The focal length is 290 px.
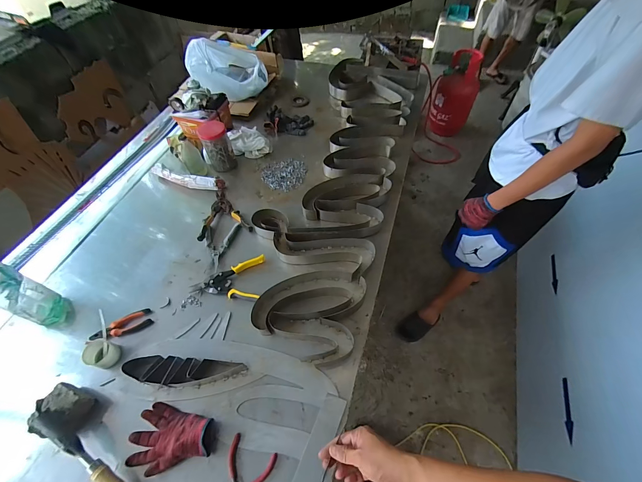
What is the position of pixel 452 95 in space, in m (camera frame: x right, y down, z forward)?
(0.963, -1.065, 2.132)

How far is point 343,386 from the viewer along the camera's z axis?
71.0 cm

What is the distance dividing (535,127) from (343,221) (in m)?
0.582

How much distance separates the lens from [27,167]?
1.549 metres

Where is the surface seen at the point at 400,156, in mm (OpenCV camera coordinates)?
(314, -336, 1156)

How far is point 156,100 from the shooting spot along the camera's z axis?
86.76 inches

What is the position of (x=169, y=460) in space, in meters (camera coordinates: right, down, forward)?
(-0.324, 0.467, 0.622)

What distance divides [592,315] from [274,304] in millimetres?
1227

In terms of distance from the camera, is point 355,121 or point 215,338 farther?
point 355,121

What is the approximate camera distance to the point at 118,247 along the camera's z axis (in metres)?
1.040

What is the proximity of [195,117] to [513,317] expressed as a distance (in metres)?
1.793

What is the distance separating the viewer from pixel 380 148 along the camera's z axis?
45.23 inches

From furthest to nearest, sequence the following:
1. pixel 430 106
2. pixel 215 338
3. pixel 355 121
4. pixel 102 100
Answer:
1. pixel 430 106
2. pixel 102 100
3. pixel 355 121
4. pixel 215 338

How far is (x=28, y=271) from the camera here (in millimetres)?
917

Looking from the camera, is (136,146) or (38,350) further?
(136,146)

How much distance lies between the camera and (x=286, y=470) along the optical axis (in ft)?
2.048

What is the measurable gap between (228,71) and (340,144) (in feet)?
2.335

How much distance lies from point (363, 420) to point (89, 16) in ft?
8.585

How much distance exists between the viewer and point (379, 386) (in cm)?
136.8

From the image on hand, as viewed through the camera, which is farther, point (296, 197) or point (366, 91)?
point (366, 91)

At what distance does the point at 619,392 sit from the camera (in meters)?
0.974

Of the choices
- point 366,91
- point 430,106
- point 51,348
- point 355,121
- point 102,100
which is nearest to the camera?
point 51,348

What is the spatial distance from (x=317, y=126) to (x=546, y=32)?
1982 mm
